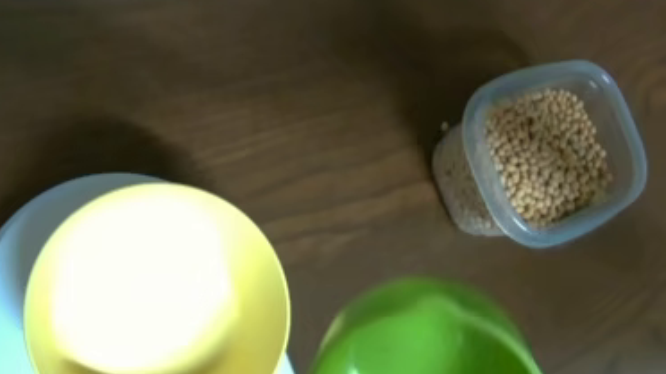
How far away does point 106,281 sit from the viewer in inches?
11.00

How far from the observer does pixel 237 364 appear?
290 mm

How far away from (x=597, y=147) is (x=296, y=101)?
9.54 inches

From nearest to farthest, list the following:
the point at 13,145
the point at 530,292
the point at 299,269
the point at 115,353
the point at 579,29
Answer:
the point at 115,353, the point at 13,145, the point at 299,269, the point at 530,292, the point at 579,29

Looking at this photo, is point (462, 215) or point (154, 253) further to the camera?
point (462, 215)

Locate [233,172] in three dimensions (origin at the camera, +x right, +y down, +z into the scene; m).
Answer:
(-0.065, -0.009, 0.379)

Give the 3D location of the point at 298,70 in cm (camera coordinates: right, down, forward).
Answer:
(-2.6, -8.2, 42.2)

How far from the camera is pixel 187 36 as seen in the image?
389 mm

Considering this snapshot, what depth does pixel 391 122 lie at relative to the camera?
0.449 meters

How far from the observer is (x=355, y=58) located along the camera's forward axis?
1.474ft

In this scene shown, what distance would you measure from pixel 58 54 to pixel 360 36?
0.714 ft

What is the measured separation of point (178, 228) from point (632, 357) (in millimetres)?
424

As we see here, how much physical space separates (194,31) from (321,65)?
9.4 cm

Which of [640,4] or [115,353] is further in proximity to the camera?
[640,4]

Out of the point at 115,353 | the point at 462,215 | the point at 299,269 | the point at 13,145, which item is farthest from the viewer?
the point at 462,215

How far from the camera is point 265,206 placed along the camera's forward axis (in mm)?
384

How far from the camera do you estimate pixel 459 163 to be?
41.6 cm

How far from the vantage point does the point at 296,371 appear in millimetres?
363

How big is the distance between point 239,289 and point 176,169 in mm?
97

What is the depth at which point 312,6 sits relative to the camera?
443 mm

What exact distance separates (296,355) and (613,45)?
1.494ft

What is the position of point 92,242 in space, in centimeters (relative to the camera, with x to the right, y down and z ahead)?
(-11.3, 2.6, 26.7)
